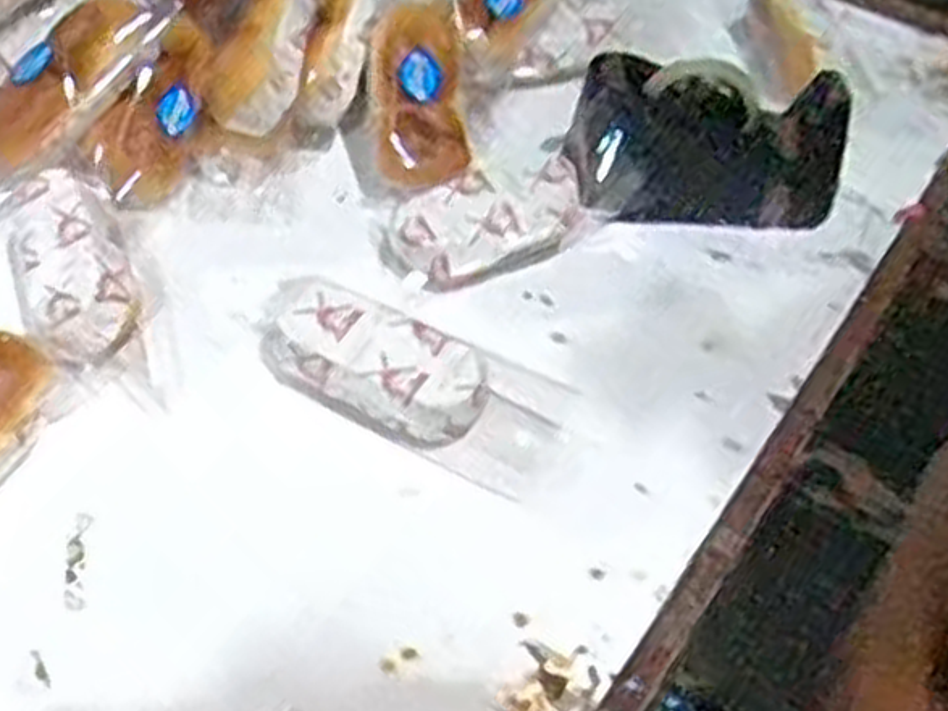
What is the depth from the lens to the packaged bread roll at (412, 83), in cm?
93.7
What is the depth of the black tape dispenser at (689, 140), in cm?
94.7
